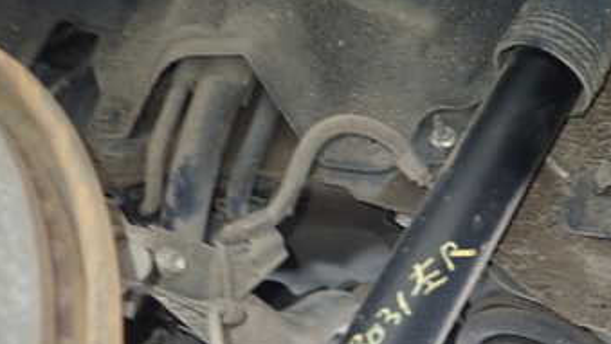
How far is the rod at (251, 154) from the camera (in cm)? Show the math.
Opposite edges: (268, 97), (230, 218)
Real size ≈ 9.4 cm
Size in the image = √((268 − 230)² + (218 − 97)²) = 127 px
Focal length ≈ 780 px
Distance = focal length × real size ÷ size in the image = 780 × 9.4 ÷ 127 = 57.7 cm
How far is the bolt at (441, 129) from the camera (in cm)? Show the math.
Opposite edges: (443, 113), (443, 150)
Real size ≈ 2.5 cm
Size in the image = 150 − 113 = 37 px
Distance = focal length × real size ÷ size in the image = 780 × 2.5 ÷ 37 = 52.7 cm
